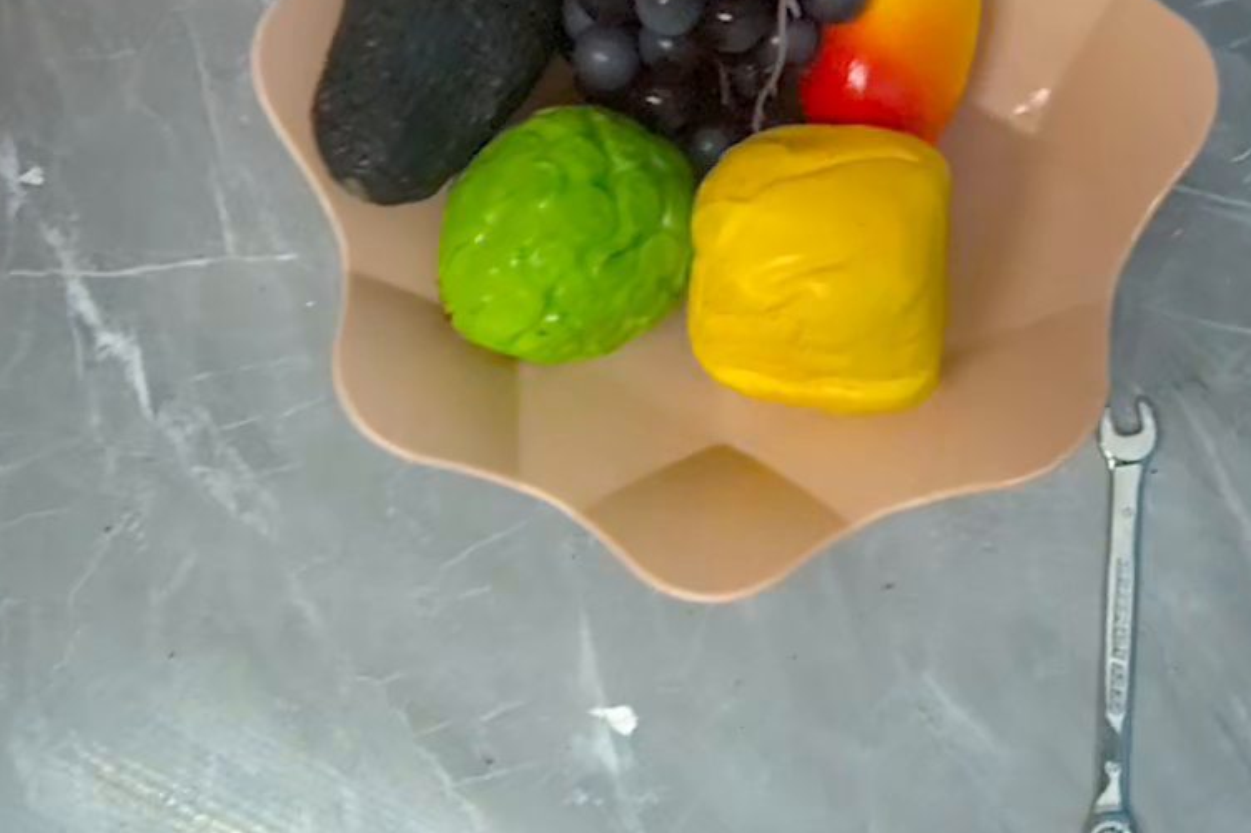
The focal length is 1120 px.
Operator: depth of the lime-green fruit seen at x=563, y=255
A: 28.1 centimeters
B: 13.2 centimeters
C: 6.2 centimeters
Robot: A
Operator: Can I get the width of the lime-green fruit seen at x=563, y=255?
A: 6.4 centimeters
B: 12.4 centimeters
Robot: A
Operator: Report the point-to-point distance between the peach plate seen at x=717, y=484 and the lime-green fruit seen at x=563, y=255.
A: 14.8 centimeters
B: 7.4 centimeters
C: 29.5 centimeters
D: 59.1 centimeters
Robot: B
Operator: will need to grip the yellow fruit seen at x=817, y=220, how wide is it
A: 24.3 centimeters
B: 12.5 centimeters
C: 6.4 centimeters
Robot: C
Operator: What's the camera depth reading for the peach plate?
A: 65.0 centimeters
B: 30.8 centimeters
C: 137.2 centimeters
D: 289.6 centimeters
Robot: B
